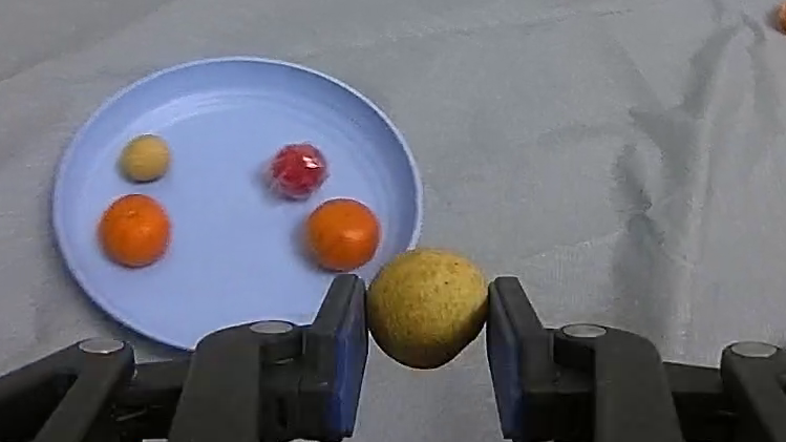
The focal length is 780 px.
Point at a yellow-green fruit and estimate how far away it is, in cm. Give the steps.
Position in the image: (427, 307)
Edges: (425, 369), (429, 249)
Size in the image = sqrt((429 - 425)**2 + (369 - 249)**2) = 120 px
Actual size ~ 2.2 cm
Distance from the camera = focal length * actual size / size in the image = 780 * 2.2 / 120 = 14.3 cm
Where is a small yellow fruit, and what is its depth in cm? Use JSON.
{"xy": [143, 156], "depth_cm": 41.2}
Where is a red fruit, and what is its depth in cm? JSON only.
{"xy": [299, 168], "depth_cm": 41.4}
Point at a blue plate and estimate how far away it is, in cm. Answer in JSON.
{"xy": [234, 298], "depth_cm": 37.9}
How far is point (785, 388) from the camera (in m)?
0.084
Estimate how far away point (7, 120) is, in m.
0.432
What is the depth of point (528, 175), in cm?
46.7
